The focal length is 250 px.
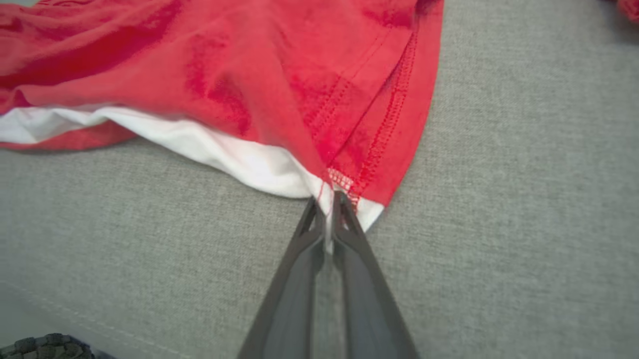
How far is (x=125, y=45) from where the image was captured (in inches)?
5.60

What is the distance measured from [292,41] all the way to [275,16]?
0.016 meters

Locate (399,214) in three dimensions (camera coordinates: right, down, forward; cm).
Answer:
(3.0, 1.4, 9.3)

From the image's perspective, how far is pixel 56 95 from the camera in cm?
12.5

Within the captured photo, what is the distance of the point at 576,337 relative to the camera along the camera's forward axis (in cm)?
7.1

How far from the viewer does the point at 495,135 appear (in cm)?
9.8

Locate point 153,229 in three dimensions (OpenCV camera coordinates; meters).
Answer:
(-0.077, 0.024, 0.113)

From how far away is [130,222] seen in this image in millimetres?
116

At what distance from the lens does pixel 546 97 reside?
0.329ft

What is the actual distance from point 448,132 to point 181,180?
0.402 ft

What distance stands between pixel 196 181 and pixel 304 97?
6.4 centimetres

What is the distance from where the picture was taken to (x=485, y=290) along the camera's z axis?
80 millimetres

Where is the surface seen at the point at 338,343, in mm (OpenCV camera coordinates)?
(7, 58, 84)

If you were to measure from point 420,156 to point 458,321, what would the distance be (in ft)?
0.195

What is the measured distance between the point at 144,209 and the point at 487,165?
0.153 m

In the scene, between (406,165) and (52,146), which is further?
(52,146)

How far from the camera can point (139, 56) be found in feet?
0.467

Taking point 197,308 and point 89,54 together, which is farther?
point 89,54

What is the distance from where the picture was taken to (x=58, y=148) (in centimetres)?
13.4

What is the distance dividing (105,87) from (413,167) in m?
0.148

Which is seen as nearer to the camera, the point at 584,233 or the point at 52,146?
the point at 584,233
